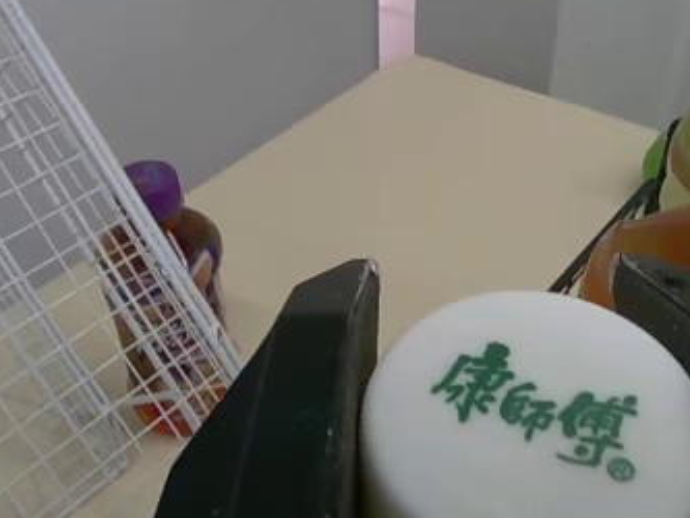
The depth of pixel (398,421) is 2.8 inches.
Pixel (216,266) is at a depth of 15.6 inches.
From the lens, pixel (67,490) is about 16.9 inches away.
